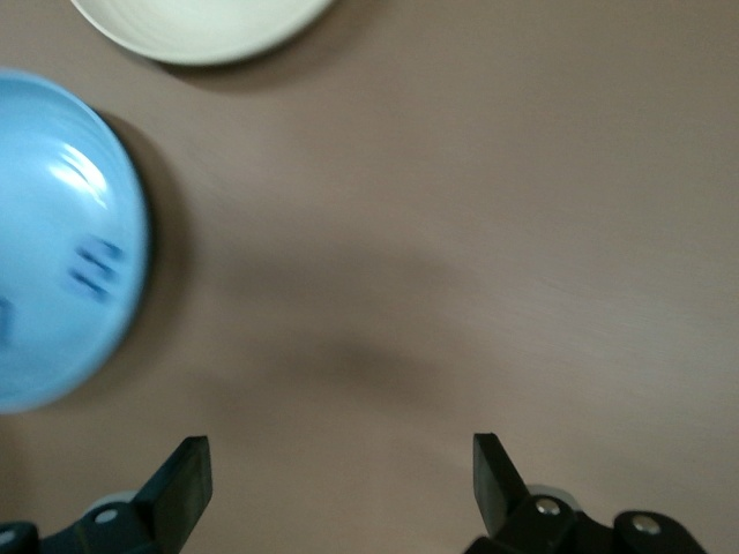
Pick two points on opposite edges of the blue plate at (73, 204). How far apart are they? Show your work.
Actual span ~ 16.6 cm
Opposite edges: (74, 96), (74, 387)
Span in the image = 387 - 96 = 291 px
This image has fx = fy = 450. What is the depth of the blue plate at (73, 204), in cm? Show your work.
Depth = focal length * actual span / span in the image = 450 * 16.6 / 291 = 25.7 cm
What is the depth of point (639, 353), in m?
0.23
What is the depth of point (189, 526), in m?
0.13
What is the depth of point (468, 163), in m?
0.24
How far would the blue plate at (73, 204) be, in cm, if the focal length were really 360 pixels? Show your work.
Depth = focal length * actual span / span in the image = 360 * 16.6 / 291 = 20.5 cm
